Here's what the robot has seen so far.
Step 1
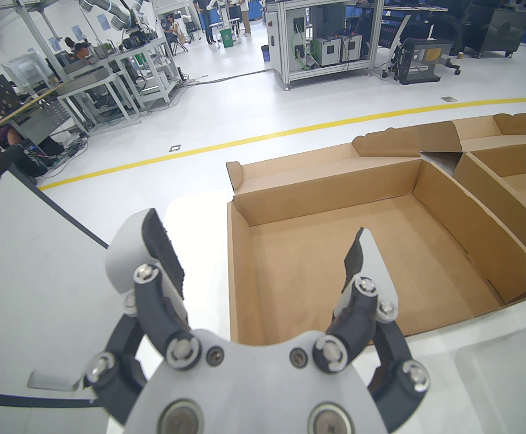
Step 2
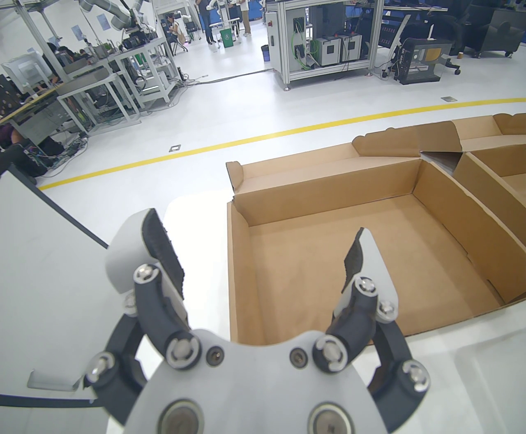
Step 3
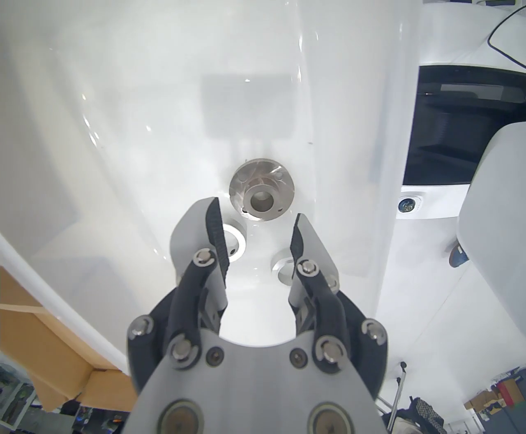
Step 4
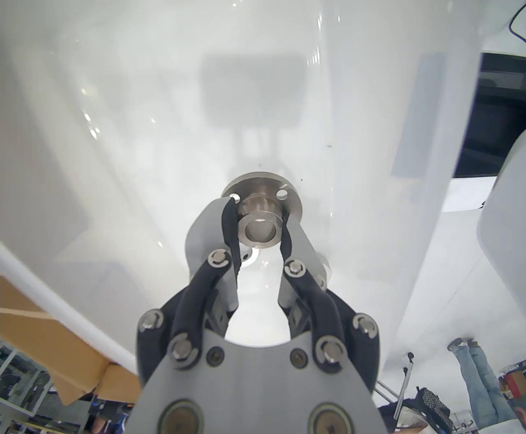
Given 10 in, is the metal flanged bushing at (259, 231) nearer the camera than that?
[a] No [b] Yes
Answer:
b
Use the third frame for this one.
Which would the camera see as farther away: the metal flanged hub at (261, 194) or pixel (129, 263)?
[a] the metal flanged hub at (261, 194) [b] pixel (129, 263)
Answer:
b
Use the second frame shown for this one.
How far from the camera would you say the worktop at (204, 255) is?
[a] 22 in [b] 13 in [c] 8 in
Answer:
b
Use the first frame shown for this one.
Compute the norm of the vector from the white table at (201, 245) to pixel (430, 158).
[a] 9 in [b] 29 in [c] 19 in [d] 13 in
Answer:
c
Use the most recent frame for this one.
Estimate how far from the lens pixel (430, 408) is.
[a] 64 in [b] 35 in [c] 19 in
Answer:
a
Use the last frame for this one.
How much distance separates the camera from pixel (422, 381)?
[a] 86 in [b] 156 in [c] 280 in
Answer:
a
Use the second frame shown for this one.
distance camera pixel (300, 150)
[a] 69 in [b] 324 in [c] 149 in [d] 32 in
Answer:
a
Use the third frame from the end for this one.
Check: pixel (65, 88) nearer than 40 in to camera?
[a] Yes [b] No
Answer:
b
